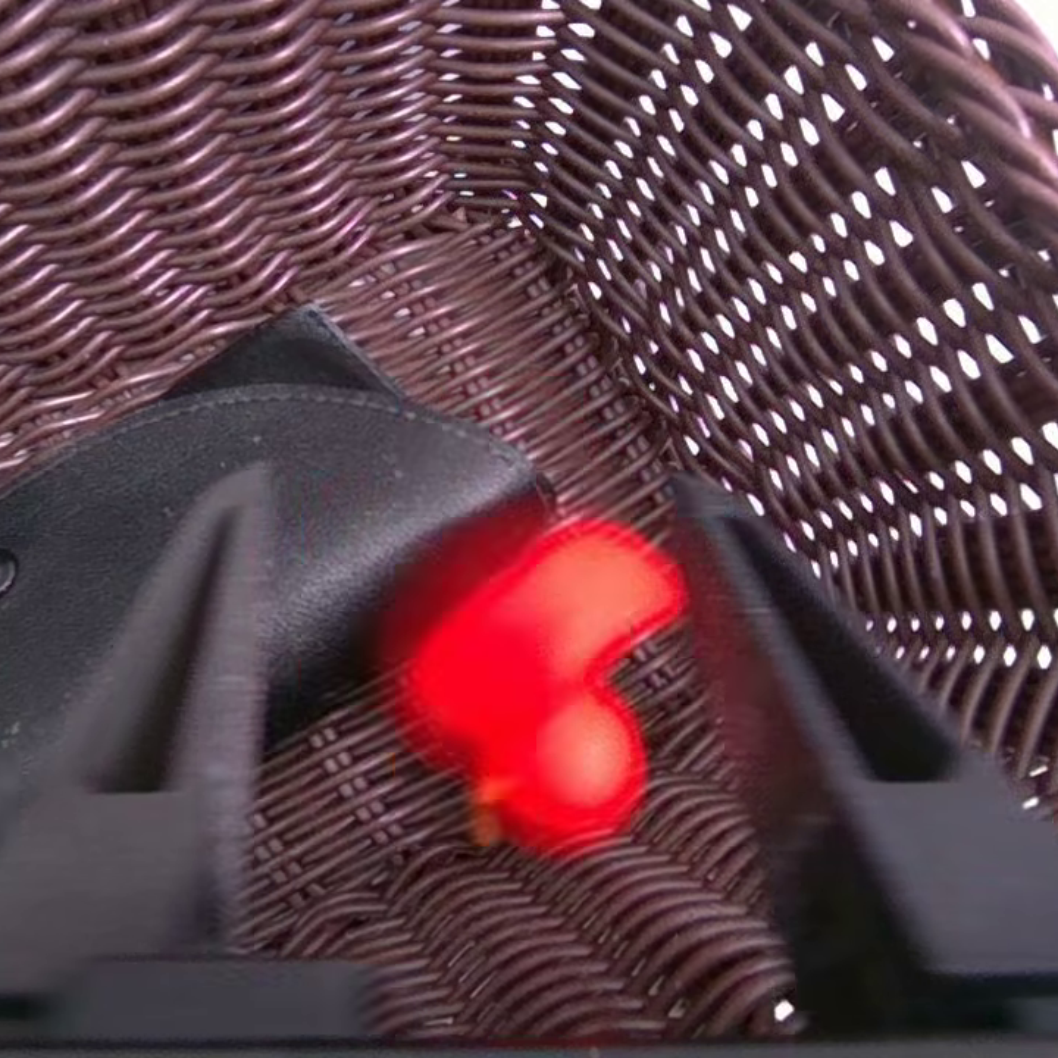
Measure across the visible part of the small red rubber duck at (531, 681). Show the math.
Actual size ≈ 5.9 cm
Opposite edges: (498, 834), (566, 521)
Apparent size = sqrt((566 - 498)^2 + (834 - 521)^2) = 320 px
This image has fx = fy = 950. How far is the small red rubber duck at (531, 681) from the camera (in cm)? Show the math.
Depth = focal length * actual size / apparent size = 950 * 5.9 / 320 = 17.5 cm
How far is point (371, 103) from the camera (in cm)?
19.0
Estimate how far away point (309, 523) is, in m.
0.16
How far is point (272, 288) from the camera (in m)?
0.22
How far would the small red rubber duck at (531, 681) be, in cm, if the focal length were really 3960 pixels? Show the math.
Depth = focal length * actual size / apparent size = 3960 * 5.9 / 320 = 73.0 cm
